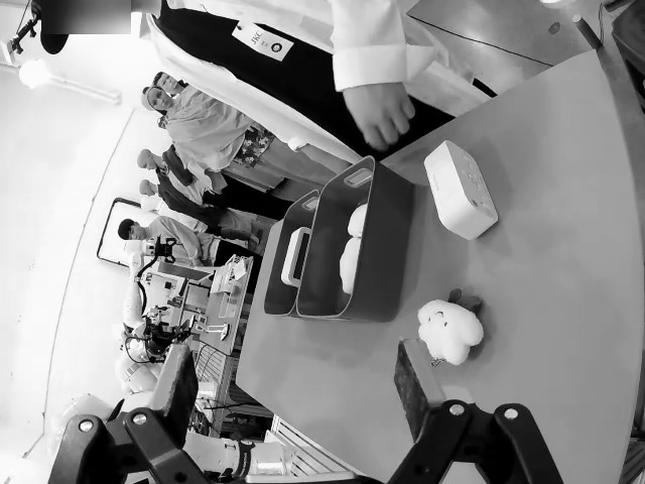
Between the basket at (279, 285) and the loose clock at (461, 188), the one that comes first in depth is the loose clock.
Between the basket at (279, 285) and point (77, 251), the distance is 458.2 cm.
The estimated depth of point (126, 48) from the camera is 362.3 cm.
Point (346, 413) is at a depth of 60.3 cm.
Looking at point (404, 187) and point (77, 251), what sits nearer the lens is point (404, 187).
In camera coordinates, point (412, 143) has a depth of 68.5 cm.
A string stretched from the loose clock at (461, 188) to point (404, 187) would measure 19.6 cm.
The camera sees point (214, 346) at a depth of 227.9 cm.
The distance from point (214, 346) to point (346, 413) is 187.3 cm.
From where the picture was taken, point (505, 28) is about 172.1 cm away.
